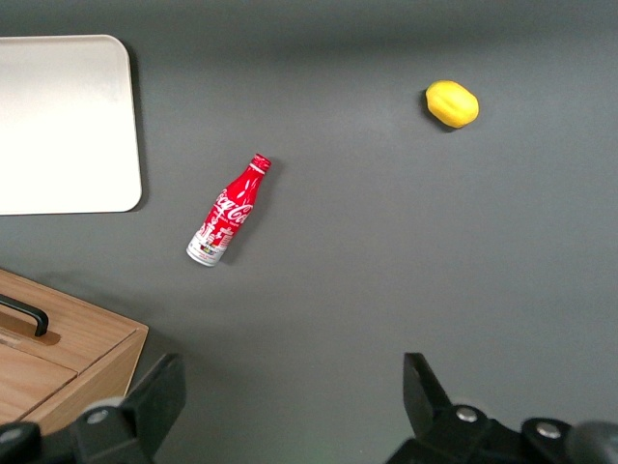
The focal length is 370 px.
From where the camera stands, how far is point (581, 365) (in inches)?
25.15

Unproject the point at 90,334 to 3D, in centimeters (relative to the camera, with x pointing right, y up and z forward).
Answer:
(-32.9, -15.1, 54.4)

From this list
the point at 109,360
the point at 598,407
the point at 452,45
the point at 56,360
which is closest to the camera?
the point at 56,360

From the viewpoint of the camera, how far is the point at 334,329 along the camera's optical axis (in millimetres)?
628

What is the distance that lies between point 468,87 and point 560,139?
0.171 meters

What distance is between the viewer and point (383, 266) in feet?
2.013

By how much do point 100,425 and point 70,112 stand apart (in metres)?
0.632

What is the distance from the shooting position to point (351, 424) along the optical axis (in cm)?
65.2

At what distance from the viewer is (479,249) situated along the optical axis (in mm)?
610

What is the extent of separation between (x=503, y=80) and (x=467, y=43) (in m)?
0.081

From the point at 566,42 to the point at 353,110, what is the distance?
34.2cm

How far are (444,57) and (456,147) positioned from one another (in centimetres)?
13.8

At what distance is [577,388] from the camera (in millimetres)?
644

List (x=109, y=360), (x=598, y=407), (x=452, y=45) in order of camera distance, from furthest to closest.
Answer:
1. (x=598, y=407)
2. (x=452, y=45)
3. (x=109, y=360)

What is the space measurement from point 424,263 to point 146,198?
0.465 m

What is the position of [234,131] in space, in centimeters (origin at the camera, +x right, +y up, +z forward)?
(-12.5, 15.9, 58.6)

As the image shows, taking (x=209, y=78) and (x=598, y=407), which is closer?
(x=209, y=78)

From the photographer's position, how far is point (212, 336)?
2.067ft

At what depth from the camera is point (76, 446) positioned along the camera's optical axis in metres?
0.085

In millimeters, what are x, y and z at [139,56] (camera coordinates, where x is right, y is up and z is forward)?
(-268, 272, 569)

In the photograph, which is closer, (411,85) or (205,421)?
(411,85)

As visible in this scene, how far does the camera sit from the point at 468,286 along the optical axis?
2.030 ft
